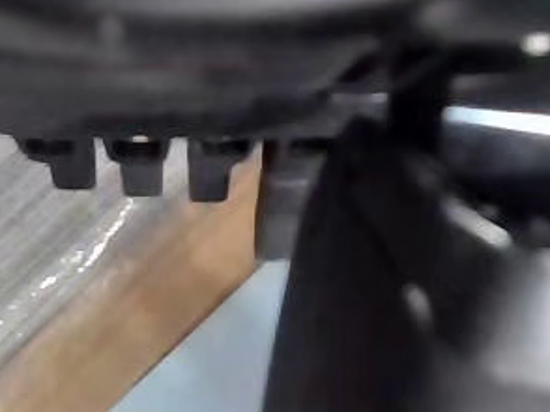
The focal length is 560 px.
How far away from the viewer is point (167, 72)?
0.050m

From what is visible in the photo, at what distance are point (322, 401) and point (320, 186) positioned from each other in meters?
0.021

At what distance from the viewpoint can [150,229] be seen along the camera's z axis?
617mm

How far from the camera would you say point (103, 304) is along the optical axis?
22.81 inches

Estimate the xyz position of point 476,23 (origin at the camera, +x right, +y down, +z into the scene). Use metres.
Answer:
(0.016, -0.014, 0.048)

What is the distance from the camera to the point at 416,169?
48 millimetres

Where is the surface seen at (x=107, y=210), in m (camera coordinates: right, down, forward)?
(-0.213, 0.006, 0.685)

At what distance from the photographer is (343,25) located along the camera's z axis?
0.151 ft

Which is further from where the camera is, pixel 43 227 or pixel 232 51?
pixel 43 227

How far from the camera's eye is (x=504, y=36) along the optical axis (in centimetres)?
4.9

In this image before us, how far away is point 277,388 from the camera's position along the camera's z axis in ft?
0.203

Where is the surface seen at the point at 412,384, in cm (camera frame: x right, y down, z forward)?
(1.0, 1.4, 4.6)

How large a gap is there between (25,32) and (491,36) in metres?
0.038

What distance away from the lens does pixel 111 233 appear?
2.111ft

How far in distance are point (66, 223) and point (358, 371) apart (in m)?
0.670

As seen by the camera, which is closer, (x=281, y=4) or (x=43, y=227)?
(x=281, y=4)

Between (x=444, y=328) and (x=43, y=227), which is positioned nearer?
(x=444, y=328)

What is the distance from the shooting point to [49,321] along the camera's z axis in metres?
0.610
